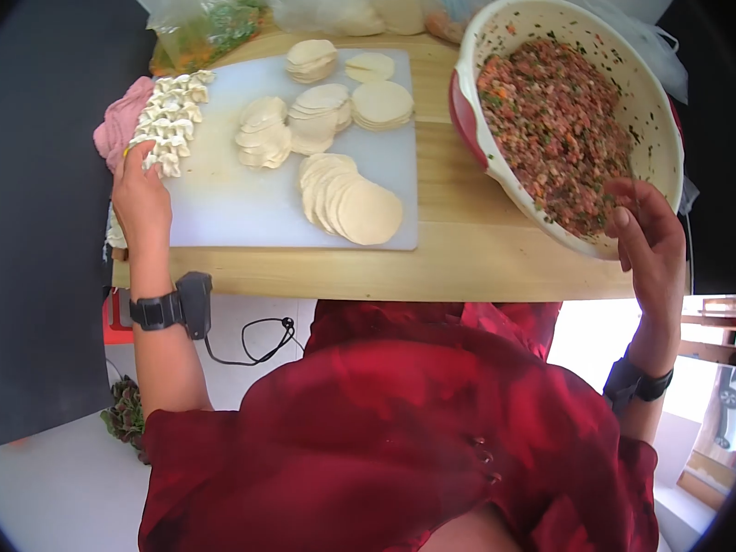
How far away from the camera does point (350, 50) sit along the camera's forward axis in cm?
31.8

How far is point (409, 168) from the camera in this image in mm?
309

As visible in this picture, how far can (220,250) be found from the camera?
32.2cm

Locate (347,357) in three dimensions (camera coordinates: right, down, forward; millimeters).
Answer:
(-15, 61, 207)

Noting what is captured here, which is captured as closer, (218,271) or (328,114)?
(328,114)

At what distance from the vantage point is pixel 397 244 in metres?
0.308

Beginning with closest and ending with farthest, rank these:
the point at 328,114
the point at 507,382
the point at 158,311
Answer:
the point at 507,382
the point at 158,311
the point at 328,114

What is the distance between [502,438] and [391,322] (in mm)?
216

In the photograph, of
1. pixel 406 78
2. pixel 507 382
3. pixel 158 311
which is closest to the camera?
pixel 507 382

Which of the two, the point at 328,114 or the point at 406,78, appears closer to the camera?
the point at 328,114

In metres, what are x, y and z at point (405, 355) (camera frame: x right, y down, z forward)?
(0.028, 0.059, 0.203)

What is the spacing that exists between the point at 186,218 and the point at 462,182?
1.167 ft

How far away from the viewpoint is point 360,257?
312 mm

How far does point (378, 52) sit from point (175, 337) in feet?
1.504

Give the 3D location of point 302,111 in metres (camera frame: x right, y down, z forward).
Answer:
(-0.075, -0.194, 0.287)

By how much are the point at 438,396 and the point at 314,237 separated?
20.8 centimetres

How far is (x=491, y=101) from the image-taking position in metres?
0.249

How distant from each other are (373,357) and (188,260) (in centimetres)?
28.8

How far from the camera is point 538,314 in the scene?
48.0cm

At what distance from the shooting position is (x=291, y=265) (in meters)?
0.319

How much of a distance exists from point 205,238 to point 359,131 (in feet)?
0.768

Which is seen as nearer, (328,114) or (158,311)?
(158,311)

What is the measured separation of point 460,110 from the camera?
0.679 ft
